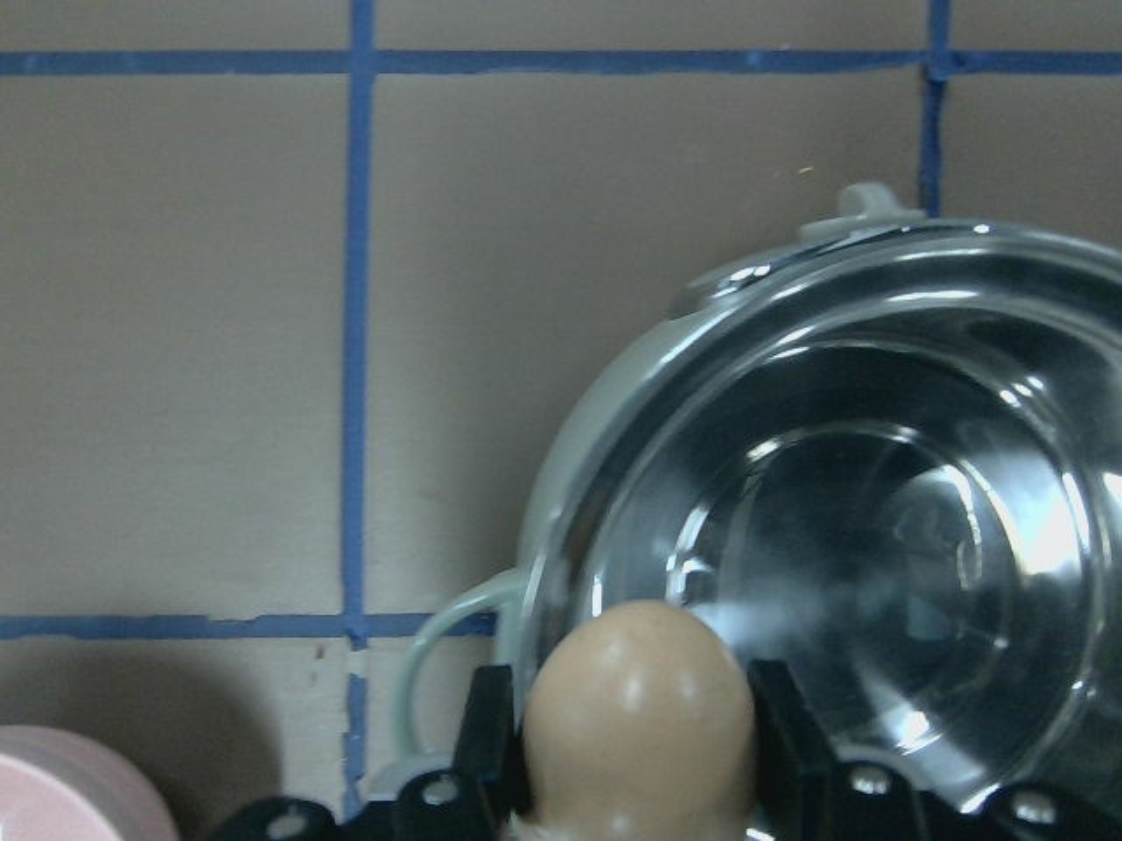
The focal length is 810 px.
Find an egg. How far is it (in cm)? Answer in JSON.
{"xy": [640, 717], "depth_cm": 13.3}
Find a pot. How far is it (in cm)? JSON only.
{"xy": [854, 459], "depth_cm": 30.6}
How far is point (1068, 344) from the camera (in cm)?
26.4
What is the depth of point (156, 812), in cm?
29.6
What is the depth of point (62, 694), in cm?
35.3
